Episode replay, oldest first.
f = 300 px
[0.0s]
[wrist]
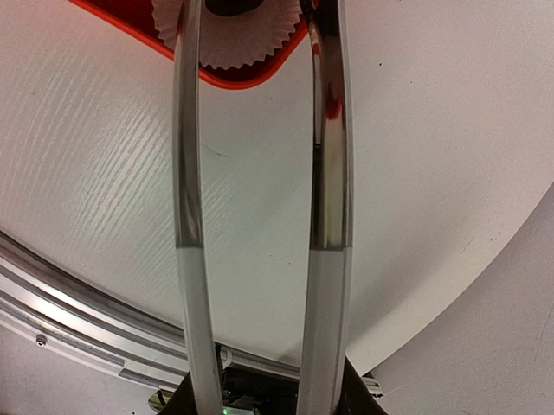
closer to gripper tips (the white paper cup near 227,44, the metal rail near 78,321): The white paper cup.
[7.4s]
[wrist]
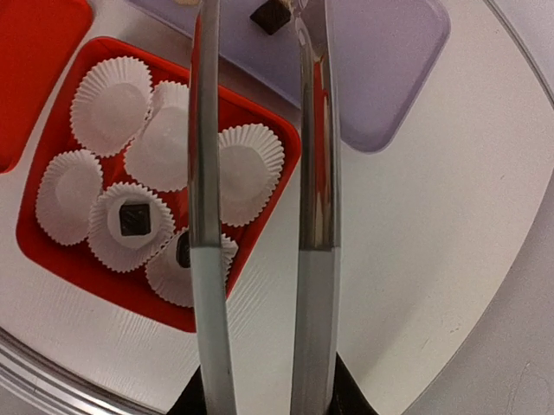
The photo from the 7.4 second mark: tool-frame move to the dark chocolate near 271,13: Right by 4 mm, then up by 142 mm, then forward by 212 mm.
